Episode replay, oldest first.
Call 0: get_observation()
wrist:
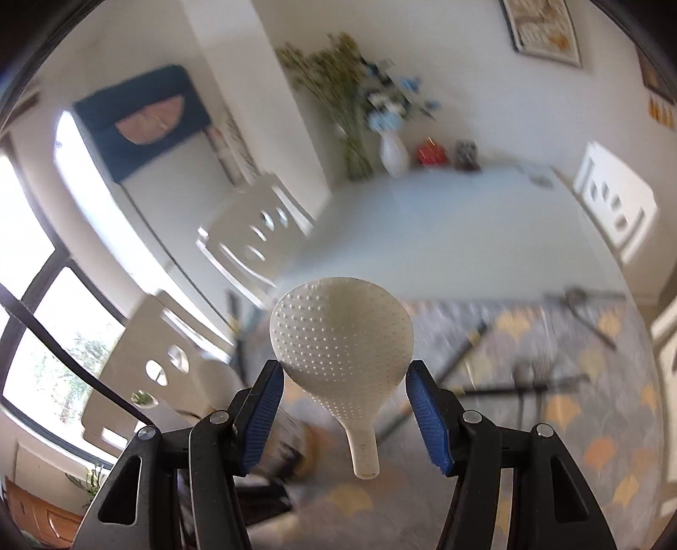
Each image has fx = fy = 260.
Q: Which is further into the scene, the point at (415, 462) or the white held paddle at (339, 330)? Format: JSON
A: {"estimate": "point at (415, 462)"}
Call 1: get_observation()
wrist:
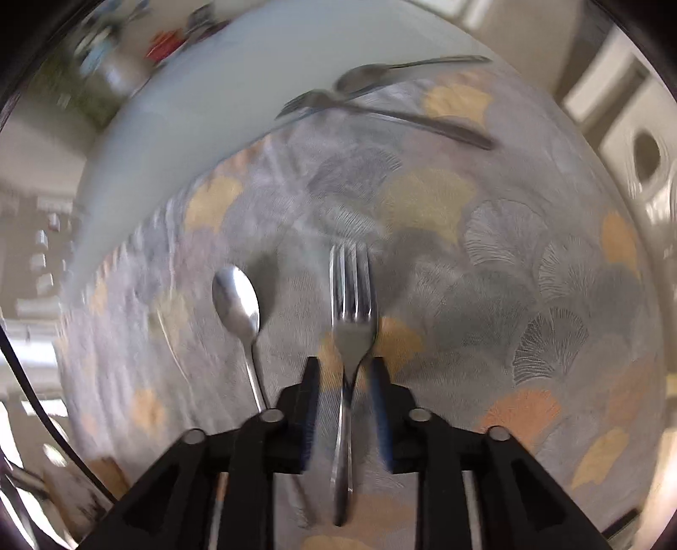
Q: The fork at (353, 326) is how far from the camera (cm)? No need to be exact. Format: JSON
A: {"estimate_cm": 14}
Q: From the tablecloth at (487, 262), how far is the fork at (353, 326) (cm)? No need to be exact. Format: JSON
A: {"estimate_cm": 8}
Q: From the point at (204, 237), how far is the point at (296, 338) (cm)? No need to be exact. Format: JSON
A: {"estimate_cm": 11}
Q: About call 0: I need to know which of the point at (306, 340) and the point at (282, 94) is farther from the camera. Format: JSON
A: {"estimate": "point at (282, 94)"}
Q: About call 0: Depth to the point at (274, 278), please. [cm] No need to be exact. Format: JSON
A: {"estimate_cm": 71}
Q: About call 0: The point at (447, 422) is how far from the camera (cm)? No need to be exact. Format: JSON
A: {"estimate_cm": 7}
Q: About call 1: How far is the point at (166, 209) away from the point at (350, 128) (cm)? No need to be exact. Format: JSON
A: {"estimate_cm": 17}
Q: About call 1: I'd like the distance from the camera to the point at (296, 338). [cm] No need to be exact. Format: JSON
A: {"estimate_cm": 14}
